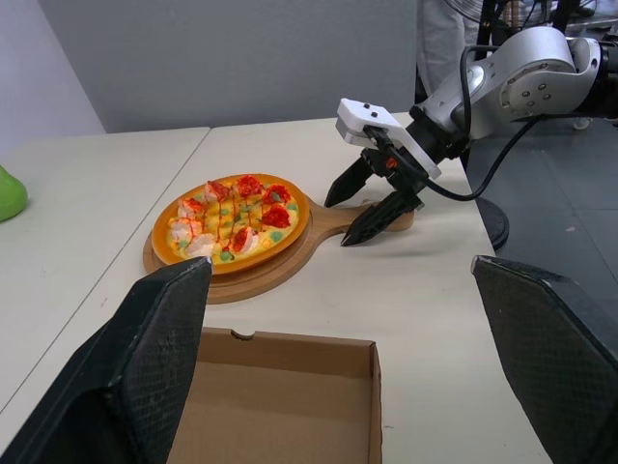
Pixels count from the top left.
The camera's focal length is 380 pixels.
Depth to the spot at [496, 108], please. Reply in plain English. Answer: Its depth is about 0.309 meters.
depth of the spot at [274, 217]
Reply in plain English. Answer: That's 0.366 meters.
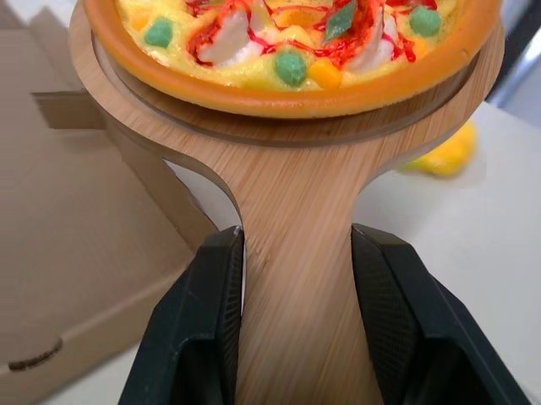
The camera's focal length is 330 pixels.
Depth to the spot at [226, 249], please. Reply in plain English. Answer: Its depth is about 0.079 meters.
depth of the spot at [142, 211]
Reply in plain English. Answer: That's 0.225 meters.
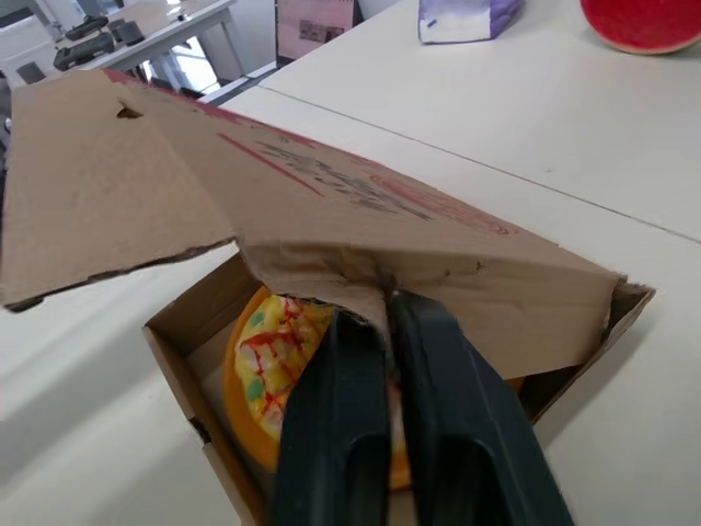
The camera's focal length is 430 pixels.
Depth to the spot at [343, 308], please. Reply in plain English. Answer: Its depth is about 0.074 meters.
depth of the spot at [549, 313]
Reply in plain English. Answer: That's 0.152 meters.
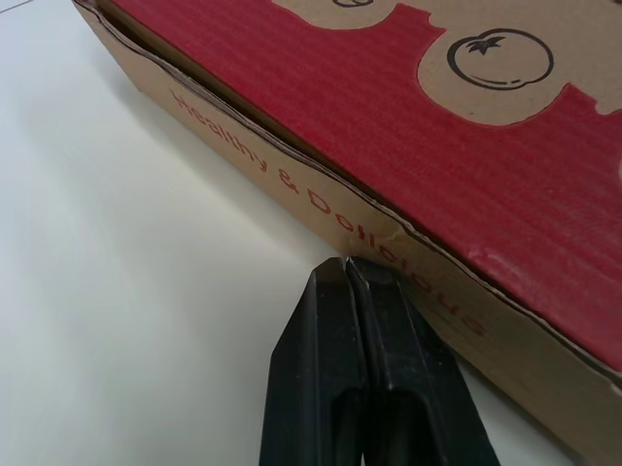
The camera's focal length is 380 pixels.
Depth to the spot at [141, 279], please. Reply in plain English. Answer: Its depth is about 0.109 meters.
depth of the spot at [194, 407]
Reply in plain English. Answer: That's 0.092 meters.
